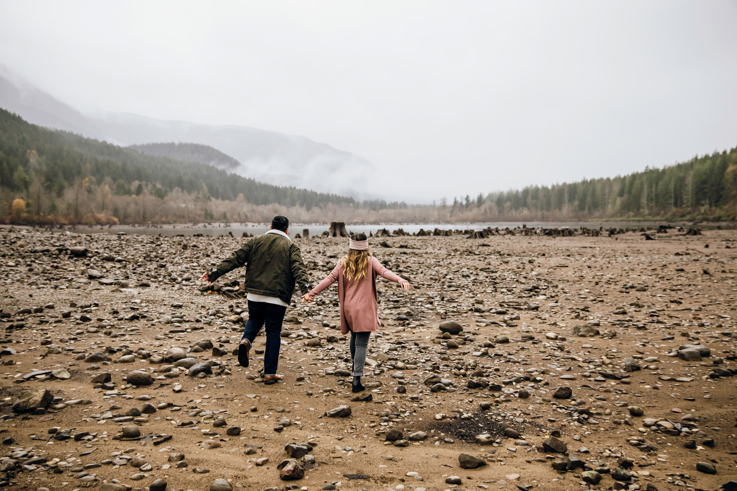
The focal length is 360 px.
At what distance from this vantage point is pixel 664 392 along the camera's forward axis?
18.4 ft

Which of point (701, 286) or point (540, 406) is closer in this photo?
point (540, 406)

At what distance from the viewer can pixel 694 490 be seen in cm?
336

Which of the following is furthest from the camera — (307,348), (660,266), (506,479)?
(660,266)

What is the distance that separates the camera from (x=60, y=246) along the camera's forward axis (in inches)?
641

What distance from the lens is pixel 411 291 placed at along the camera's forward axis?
1320 cm

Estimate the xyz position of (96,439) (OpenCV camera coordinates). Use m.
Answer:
(-3.08, 2.20, 4.09)

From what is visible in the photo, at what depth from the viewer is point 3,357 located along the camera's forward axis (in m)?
6.49

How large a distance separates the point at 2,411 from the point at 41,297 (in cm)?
741

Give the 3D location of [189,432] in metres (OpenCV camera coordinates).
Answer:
(-2.17, 2.28, 4.38)

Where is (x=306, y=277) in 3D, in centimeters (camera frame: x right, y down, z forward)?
(-102, 53, 596)

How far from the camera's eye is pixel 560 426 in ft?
15.7

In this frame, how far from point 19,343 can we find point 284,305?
5686 millimetres

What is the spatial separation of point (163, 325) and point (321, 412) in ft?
19.2

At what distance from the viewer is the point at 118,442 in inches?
160

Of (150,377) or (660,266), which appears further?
(660,266)

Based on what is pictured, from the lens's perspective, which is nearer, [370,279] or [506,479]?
[506,479]

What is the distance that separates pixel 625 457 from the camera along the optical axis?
156 inches

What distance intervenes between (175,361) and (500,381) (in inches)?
232

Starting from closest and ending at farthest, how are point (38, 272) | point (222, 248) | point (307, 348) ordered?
point (307, 348)
point (38, 272)
point (222, 248)

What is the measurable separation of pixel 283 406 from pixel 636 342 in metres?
7.57

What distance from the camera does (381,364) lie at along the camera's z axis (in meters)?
6.94

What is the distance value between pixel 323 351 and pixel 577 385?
187 inches
